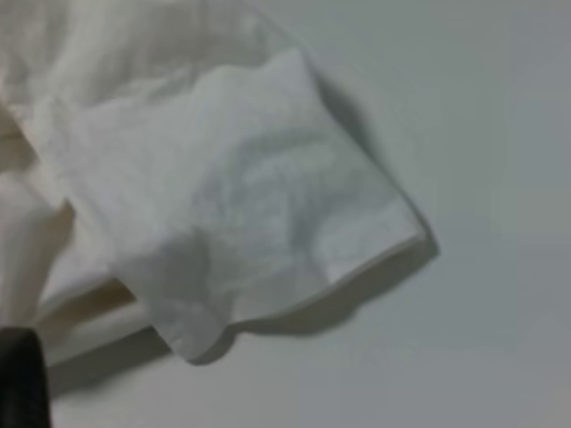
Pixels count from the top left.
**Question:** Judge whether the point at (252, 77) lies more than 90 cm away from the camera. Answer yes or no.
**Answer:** No.

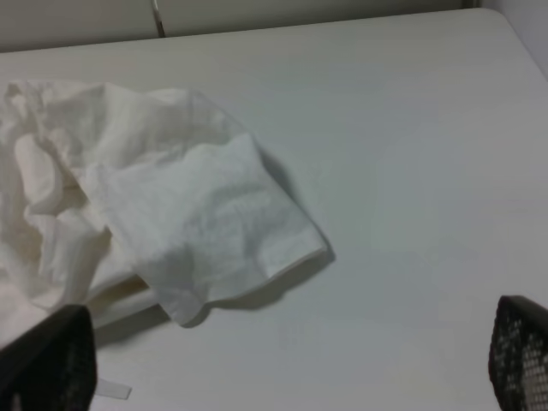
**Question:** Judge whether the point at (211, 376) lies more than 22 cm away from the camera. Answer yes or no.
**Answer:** Yes.

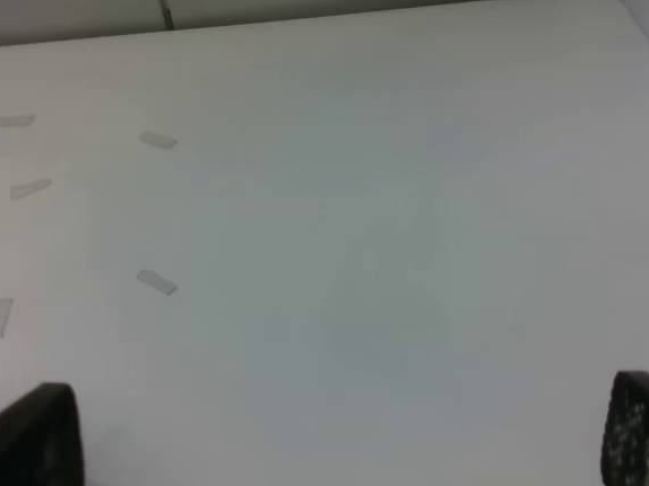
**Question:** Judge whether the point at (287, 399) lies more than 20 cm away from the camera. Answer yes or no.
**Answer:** Yes.

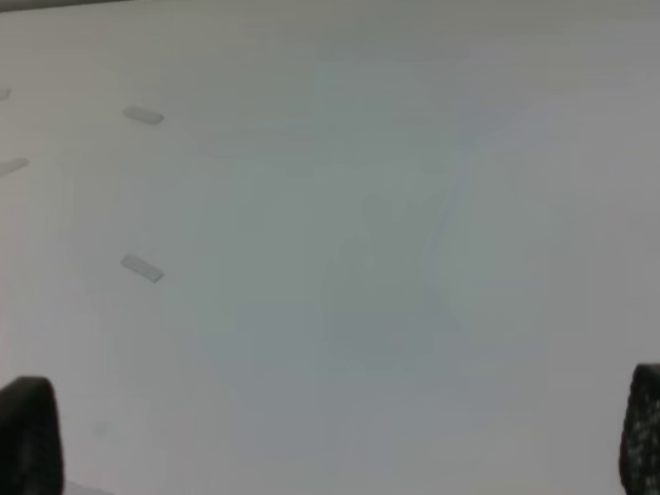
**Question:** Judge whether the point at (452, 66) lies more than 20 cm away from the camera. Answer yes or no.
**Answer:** Yes.

